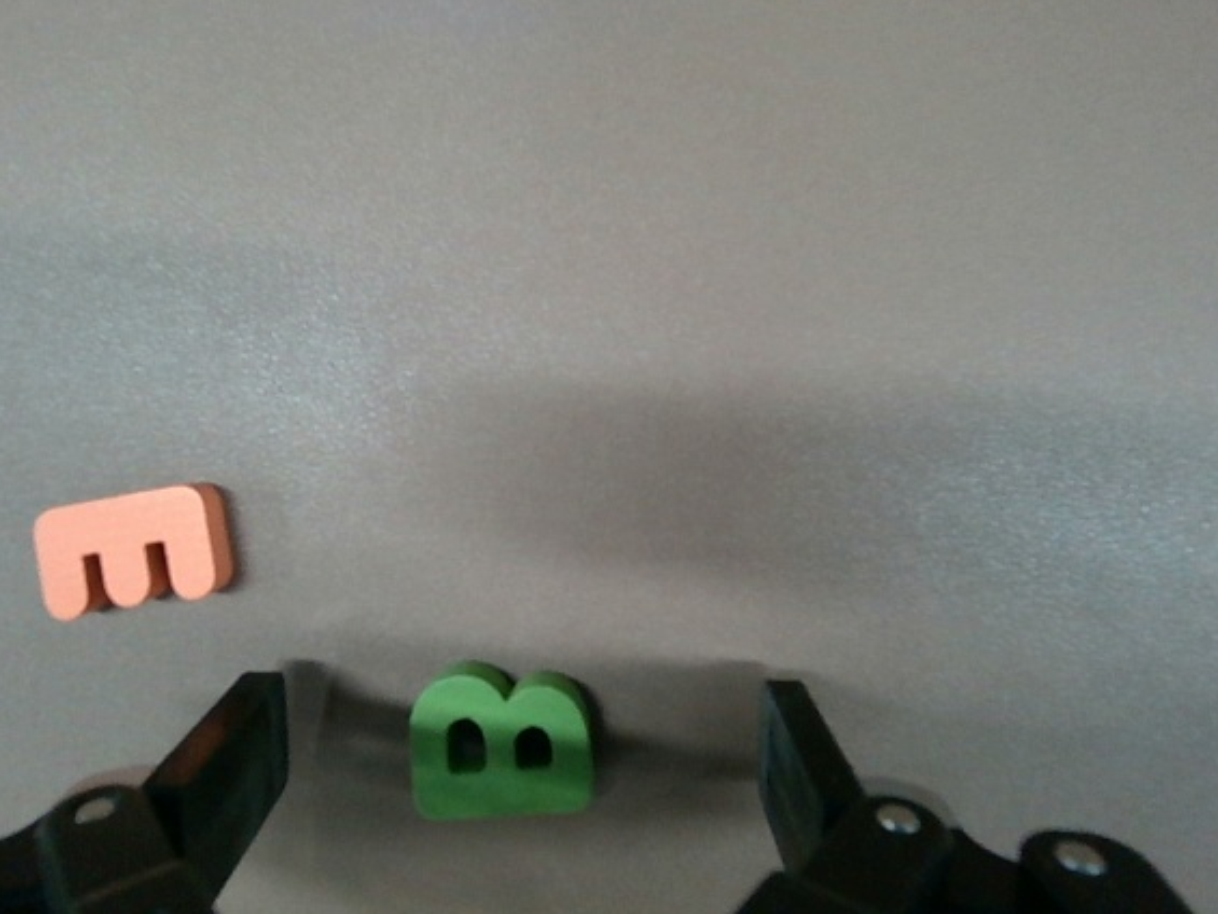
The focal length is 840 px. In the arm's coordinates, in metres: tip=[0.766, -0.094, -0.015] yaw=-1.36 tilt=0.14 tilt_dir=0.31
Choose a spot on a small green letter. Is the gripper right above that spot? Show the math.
Small green letter: at (499, 751)
Going straight down, the gripper lands at: (523, 721)
Offset right in the picture ≈ -0.003 m
Offset up in the picture ≈ 0.001 m
Picture right, in the arm's axes = (cos(yaw), sin(yaw)) = (cos(-1.36), sin(-1.36)) = (0.209, -0.978)
Picture up, in the arm's axes = (-sin(yaw), cos(yaw)) = (0.978, 0.209)
Move = offset right · picture right + offset up · picture up = -0.003 · (0.209, -0.978) + 0.001 · (0.978, 0.209) = (0.000, 0.003) m
Target = tip + move = (0.766, -0.094) + (0.000, 0.003) = (0.766, -0.091) m
Distance to move = √(0.000² + 0.003²) = 0.003 m
Lined up (within 0.02 m)? 0.003 < 0.02, so yes
